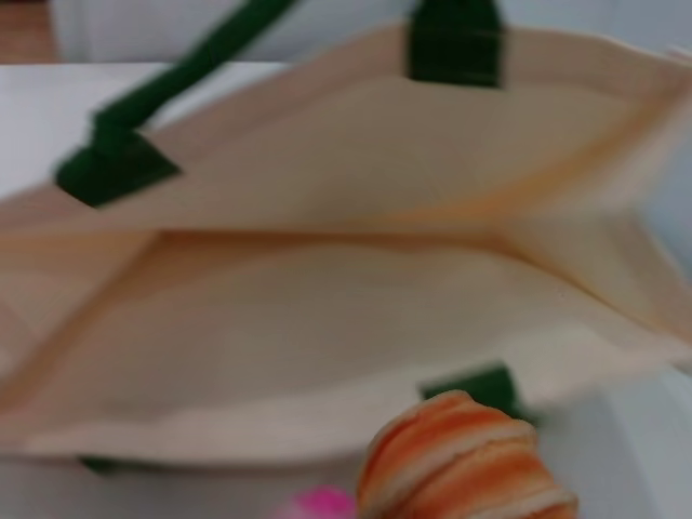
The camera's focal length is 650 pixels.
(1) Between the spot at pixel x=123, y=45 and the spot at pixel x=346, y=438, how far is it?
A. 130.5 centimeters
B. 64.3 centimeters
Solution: B
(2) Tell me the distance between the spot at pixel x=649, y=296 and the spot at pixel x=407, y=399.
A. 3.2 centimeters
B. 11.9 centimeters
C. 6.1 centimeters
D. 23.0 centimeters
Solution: B
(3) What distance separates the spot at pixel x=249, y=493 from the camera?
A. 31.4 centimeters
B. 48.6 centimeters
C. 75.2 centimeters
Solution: A
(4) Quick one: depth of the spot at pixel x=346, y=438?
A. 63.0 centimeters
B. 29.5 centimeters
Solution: B
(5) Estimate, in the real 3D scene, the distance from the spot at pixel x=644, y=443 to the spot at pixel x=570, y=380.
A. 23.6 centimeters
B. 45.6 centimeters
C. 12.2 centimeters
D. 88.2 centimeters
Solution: C
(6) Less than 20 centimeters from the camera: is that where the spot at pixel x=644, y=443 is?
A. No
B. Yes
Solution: A
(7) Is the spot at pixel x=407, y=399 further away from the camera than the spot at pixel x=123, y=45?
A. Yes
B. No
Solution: B
